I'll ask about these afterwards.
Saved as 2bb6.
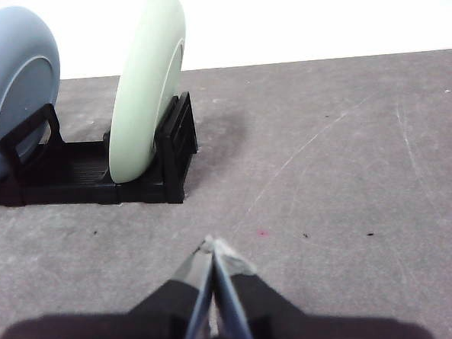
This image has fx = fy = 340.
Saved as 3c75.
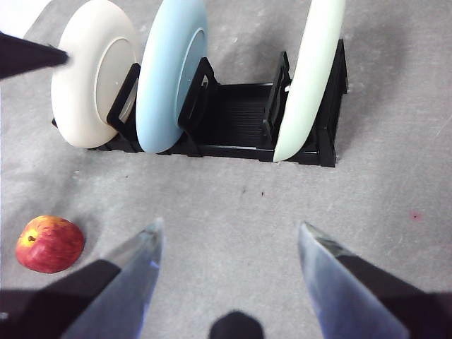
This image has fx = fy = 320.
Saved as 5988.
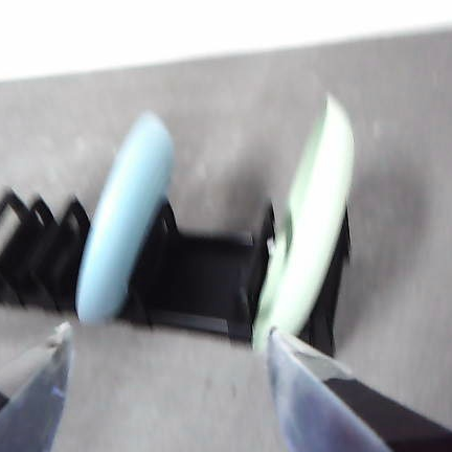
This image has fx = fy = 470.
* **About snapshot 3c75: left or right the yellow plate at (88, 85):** left
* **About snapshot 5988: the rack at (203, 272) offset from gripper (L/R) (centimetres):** right 3.6
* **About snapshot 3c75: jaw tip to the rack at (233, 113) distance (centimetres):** 33.7
